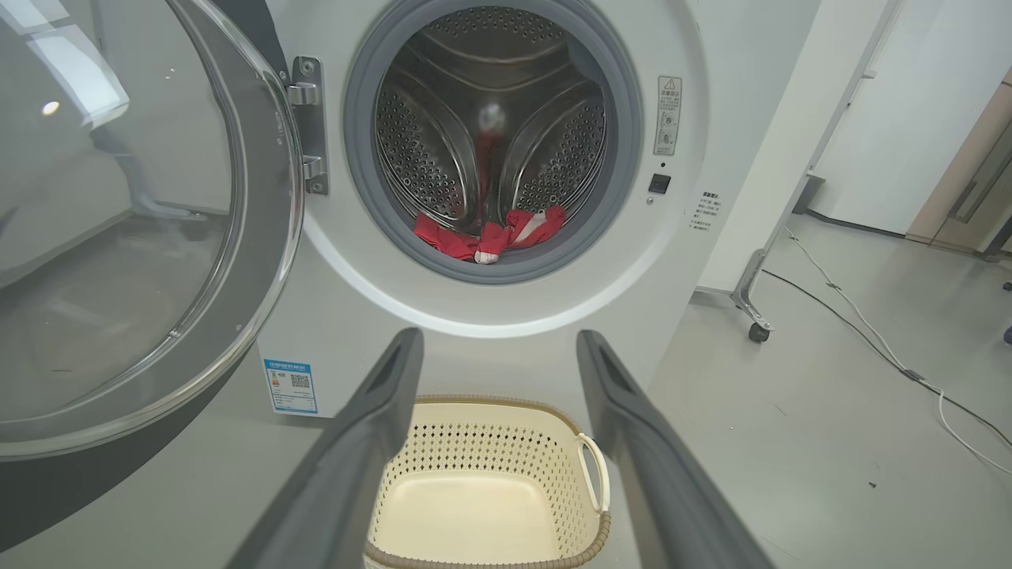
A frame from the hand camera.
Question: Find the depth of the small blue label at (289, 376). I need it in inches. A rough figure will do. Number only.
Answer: 22

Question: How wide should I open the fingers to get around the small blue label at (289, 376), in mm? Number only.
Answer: 66

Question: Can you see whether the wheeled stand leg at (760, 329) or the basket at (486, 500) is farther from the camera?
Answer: wheeled stand leg

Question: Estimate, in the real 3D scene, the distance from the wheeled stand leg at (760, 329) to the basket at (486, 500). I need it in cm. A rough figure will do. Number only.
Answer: 91

